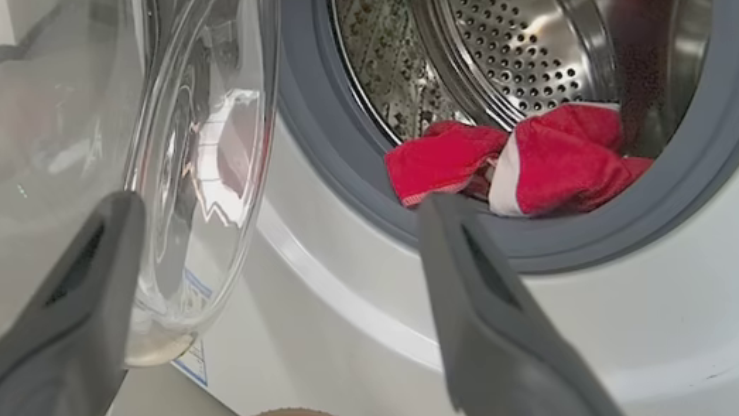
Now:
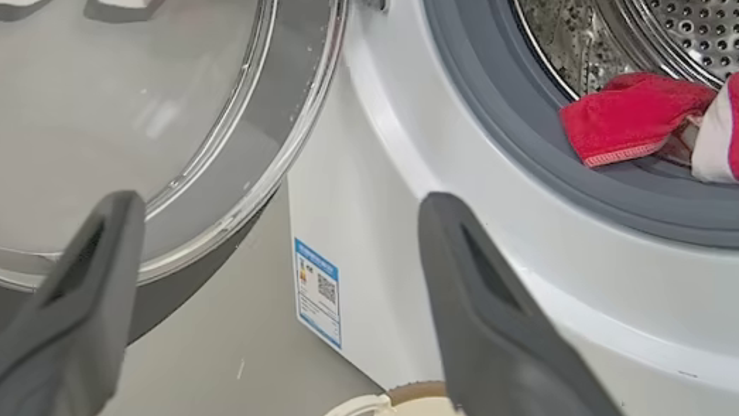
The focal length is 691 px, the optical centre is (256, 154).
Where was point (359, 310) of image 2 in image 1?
[223, 342]
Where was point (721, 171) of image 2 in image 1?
[511, 206]
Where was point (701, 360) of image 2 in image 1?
hidden
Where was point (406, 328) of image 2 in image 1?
[262, 361]
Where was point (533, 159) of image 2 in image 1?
[360, 200]
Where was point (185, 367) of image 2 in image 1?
hidden
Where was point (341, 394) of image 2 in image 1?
out of view
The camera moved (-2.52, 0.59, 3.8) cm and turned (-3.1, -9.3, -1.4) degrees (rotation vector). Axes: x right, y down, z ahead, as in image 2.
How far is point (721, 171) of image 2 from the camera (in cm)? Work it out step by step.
In image 1: (511, 206)
Lens distortion: too large to triangulate
Depth by eye ~ 40.0 cm
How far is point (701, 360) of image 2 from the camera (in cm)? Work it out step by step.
In image 1: hidden, so can't triangulate
Depth by eye ~ 39.6 cm
